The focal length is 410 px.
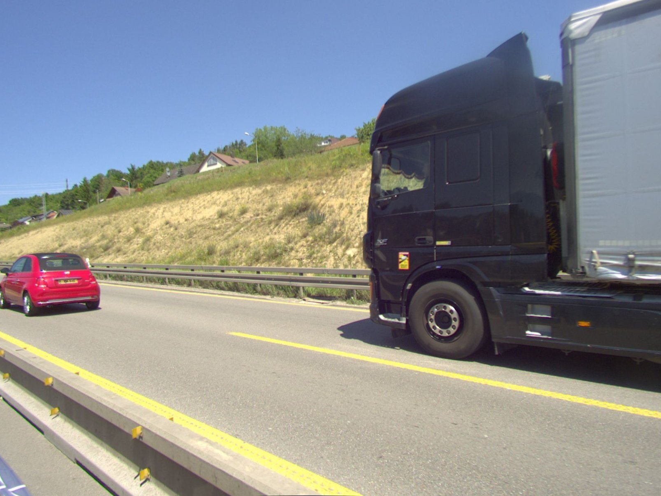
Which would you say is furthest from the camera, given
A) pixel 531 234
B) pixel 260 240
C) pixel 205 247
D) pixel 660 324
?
pixel 205 247

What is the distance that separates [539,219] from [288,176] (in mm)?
25688

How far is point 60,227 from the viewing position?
53077mm

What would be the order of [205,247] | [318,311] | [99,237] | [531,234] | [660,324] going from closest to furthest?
[660,324], [531,234], [318,311], [205,247], [99,237]

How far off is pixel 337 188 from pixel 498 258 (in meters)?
19.7

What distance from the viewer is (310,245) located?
19.4m

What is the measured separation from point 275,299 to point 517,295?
8200mm

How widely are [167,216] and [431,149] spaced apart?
33557 millimetres

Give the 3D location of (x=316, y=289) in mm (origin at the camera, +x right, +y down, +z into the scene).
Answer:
(-458, 1289, 13062)

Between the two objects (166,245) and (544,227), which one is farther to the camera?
(166,245)

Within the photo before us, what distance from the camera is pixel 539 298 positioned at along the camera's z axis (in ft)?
16.1

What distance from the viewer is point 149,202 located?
42.6 m

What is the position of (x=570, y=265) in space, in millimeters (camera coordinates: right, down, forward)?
(2632, 182, 4679)

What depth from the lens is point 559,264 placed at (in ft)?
15.6

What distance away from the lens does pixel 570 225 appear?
15.4 feet

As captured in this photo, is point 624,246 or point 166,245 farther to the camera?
point 166,245

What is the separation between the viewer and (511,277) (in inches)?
222

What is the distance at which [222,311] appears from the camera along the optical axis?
10177 mm

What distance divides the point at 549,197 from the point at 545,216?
204 mm

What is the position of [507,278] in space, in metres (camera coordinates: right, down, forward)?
(2.37, 0.39, 5.67)

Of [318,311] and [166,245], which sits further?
[166,245]

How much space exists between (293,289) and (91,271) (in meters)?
5.84

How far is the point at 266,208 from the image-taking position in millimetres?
26189
